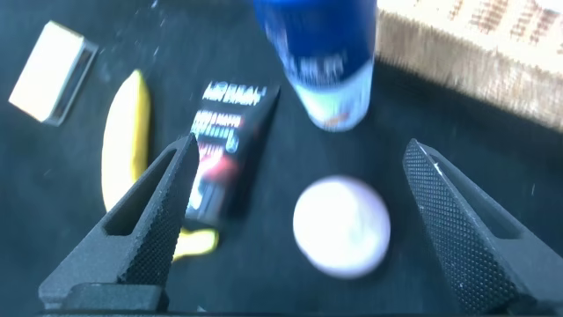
How wide do my fingers need to spread to hold the ball, in millimetres?
Measured across, the ball comes to 67 mm.
